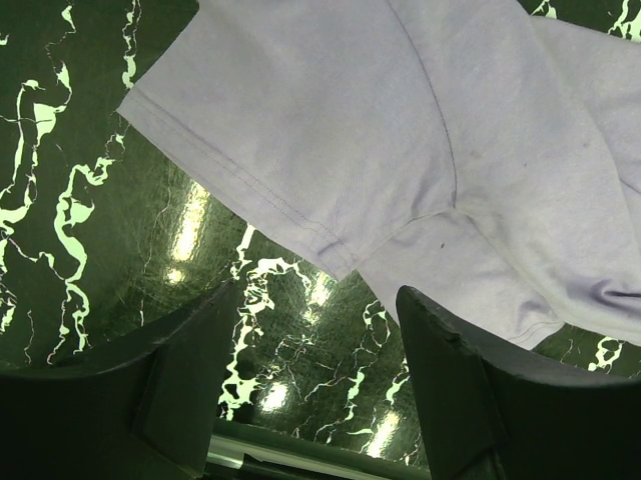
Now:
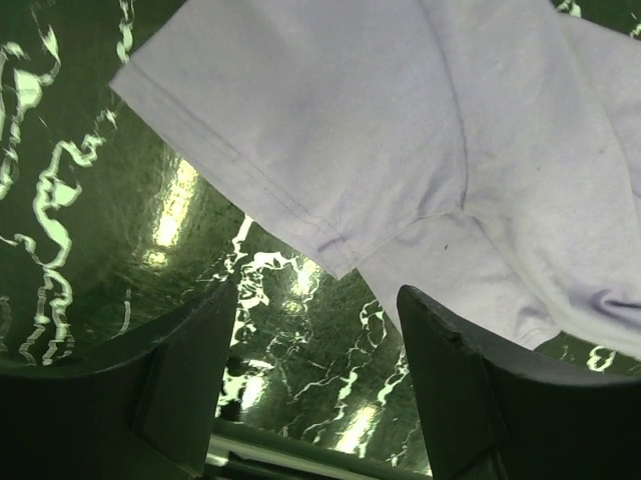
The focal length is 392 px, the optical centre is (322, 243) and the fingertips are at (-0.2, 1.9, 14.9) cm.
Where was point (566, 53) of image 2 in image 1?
[542, 53]
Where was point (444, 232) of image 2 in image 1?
[439, 231]
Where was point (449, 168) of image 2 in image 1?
[437, 169]
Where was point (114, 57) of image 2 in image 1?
[120, 85]
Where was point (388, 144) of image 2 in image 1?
[376, 150]
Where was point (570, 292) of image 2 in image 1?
[568, 284]
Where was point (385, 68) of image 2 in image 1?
[367, 79]
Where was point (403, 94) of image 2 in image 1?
[386, 102]
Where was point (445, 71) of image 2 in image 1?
[424, 78]
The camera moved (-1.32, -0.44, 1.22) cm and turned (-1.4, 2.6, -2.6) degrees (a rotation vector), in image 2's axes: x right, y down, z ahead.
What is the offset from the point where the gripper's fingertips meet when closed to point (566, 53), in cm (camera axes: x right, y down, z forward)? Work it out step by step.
In image 1: (542, 53)
Lens distortion: small
Corrected for the turn = (542, 53) rotated by (1.4, -2.6, 2.6) degrees = (530, 56)
Disparity in x = 530 − 566 = -36 px
Pixels from centre = 530 − 322 = 208 px
Depth = (focal length × move right − pixels from centre × move ahead) ÷ disparity = (392 × (-1.32) − 208 × 1.22) ÷ (-36) = (-517.44 − 253.76) ÷ (-36) = -771.2 ÷ (-36) = 21.4 cm
Right of the camera ≈ 13.6 cm
Down from the camera ≈ -10.6 cm
Offset = (right, down, depth) − fingertips = (13.6, -10.6, 21.4) − (-0.2, 1.9, 14.9) = (13.8, -12.5, 6.5) cm
Is that point where the fingertips would close? no
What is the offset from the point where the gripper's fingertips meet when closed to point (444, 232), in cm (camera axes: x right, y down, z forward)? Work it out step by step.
In image 1: (439, 231)
Lens distortion: small
Corrected for the turn = (439, 231) rotated by (1.4, -2.6, 2.6) degrees = (421, 226)
Disparity in x = 421 − 444 = -23 px
Pixels from centre = 421 − 322 = 99 px
Depth = (focal length × move right − pixels from centre × move ahead) ÷ disparity = (392 × (-1.32) − 99 × 1.22) ÷ (-23) = (-517.44 − 120.78) ÷ (-23) = -638.22 ÷ (-23) = 27.7 cm
Right of the camera = (x − centre x) × depth ÷ focal length = (444 − 322) × 27.7 ÷ 392 = 8.6 cm
Down from the camera = (y − centre y) × depth ÷ focal length = (232 − 243) × 27.7 ÷ 392 = -0.8 cm
Offset = (right, down, depth) − fingertips = (8.6, -0.8, 27.7) − (-0.2, 1.9, 14.9) = (8.8, -2.7, 12.8) cm
Is that point where the fingertips would close? no
